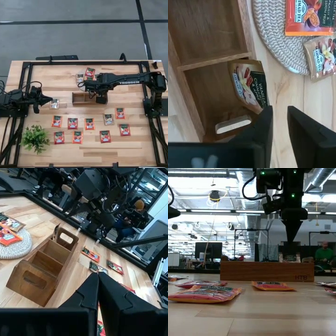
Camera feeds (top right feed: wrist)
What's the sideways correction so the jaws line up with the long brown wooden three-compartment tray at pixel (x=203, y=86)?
8.8 cm left.

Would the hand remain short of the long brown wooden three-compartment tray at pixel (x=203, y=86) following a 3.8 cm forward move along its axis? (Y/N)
Y.

